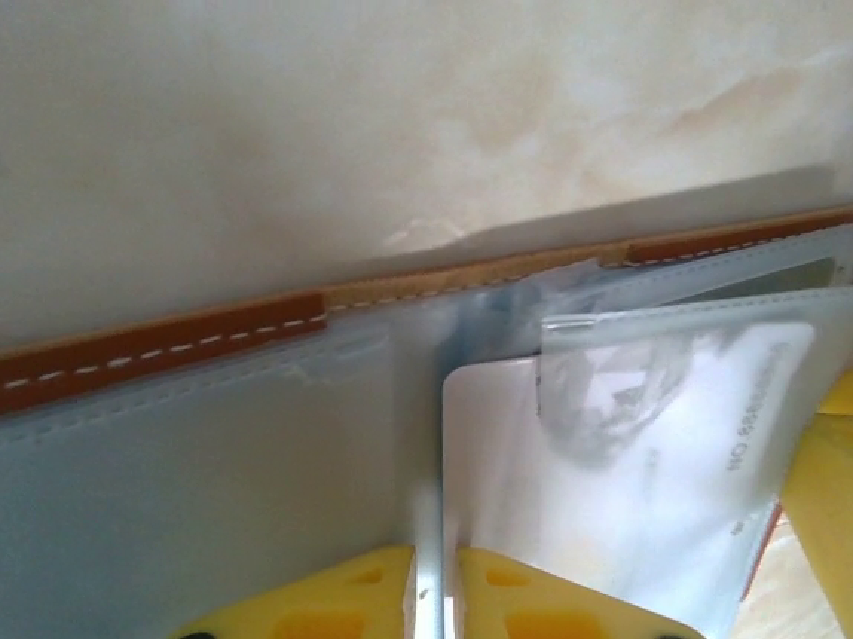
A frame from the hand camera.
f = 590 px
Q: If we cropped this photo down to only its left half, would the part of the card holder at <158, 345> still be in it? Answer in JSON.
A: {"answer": "yes"}
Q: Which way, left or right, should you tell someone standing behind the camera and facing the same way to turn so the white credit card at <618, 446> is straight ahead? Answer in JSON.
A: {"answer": "right"}
